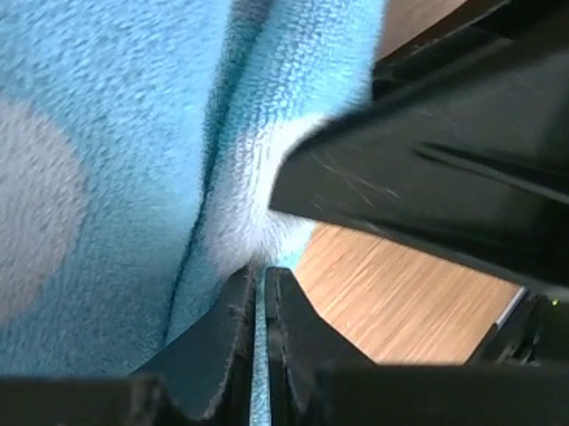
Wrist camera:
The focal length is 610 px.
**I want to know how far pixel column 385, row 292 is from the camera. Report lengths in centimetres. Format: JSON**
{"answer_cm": 25.8}

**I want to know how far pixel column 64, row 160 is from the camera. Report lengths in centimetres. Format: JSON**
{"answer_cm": 11.5}

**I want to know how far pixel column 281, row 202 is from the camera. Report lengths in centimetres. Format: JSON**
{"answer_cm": 14.4}

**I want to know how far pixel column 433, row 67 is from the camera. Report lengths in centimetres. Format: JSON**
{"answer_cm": 15.2}

